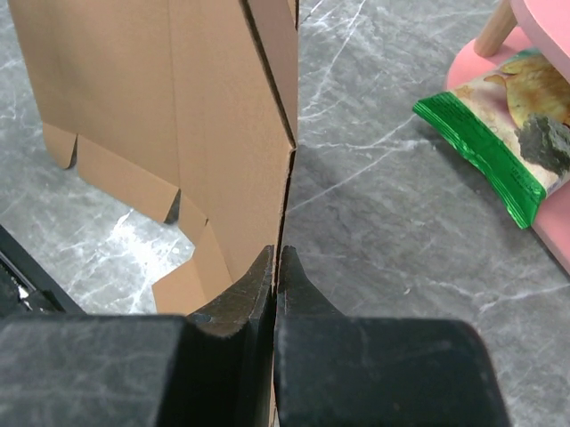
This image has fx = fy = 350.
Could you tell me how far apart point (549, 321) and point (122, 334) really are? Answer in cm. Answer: The distance is about 49.1 cm.
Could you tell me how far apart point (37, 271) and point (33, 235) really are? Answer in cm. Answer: The distance is about 5.0 cm.
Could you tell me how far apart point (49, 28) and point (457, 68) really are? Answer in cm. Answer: The distance is about 47.5 cm.
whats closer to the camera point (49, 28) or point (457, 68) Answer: Point (49, 28) is closer.
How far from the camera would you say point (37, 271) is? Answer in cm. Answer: 46.1 cm, roughly.
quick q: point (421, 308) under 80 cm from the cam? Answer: yes
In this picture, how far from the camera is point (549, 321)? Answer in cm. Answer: Point (549, 321) sits about 39.6 cm away.
